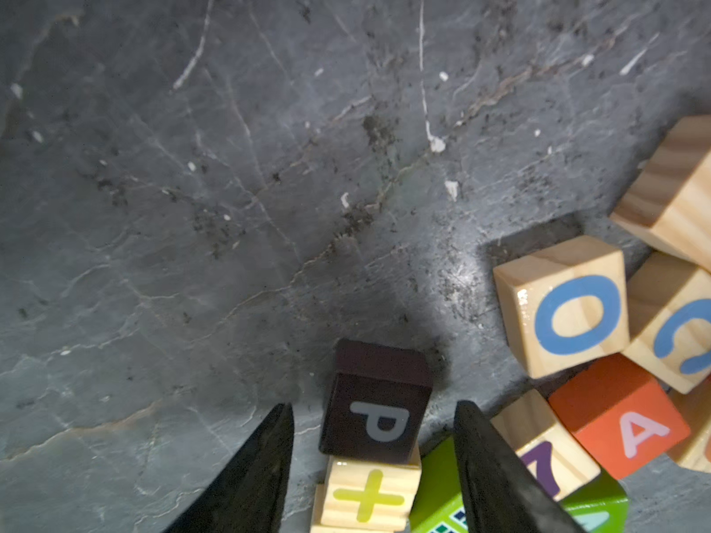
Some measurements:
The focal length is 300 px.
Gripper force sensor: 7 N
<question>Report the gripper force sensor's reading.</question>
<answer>The gripper force sensor reads 7 N.</answer>
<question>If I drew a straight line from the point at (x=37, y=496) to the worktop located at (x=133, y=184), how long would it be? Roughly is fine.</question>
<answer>5 in</answer>
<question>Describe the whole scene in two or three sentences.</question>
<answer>Two dark gripper fingers reach in from the bottom edge over a dark grey, stone-like surface with pale veins and specks. Between and beside them are small blocks, including a black one with a letter P, a pale one with a yellow plus sign, a red-orange one with a letter A and some green ones. More wooden blocks with coloured characters are clustered at the lower right, while the upper left of the surface is empty.</answer>
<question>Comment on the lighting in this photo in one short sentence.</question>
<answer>The light is uneven, with a bright sheen on the surface near the middle and darker areas towards the left.</answer>
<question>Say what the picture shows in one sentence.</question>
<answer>The picture shows a gripper's dark fingers near a group of colourful lettered blocks on a dark grey, marbled surface.</answer>
